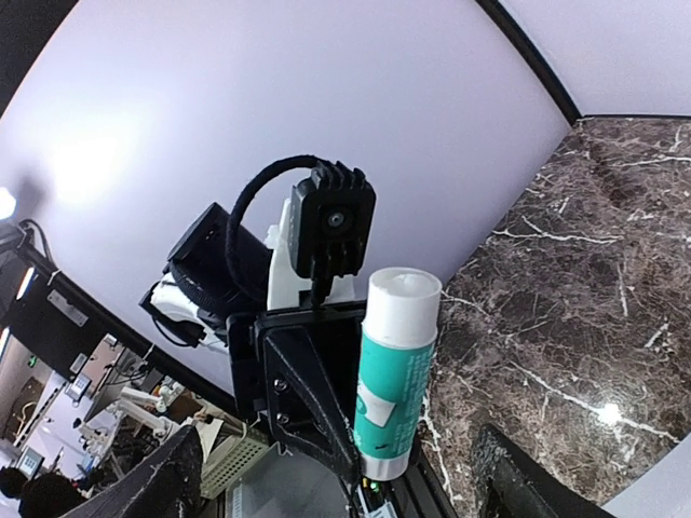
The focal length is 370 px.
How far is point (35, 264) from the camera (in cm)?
57.5
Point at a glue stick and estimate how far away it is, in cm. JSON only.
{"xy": [400, 324], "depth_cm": 10.2}
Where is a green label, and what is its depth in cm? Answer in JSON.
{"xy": [392, 383], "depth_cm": 10.8}
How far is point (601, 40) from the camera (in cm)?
46.8
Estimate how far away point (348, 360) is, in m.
0.198
